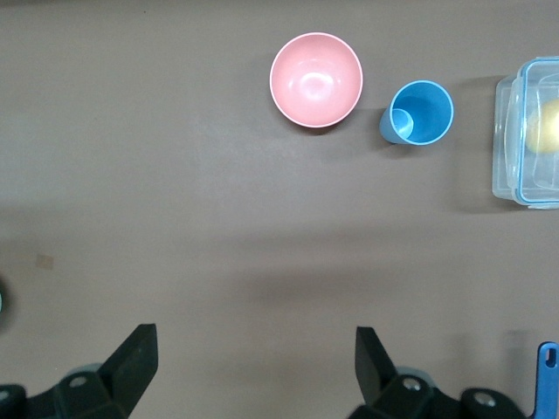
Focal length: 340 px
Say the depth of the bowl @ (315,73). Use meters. 0.529 meters.
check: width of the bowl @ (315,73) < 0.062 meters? No.
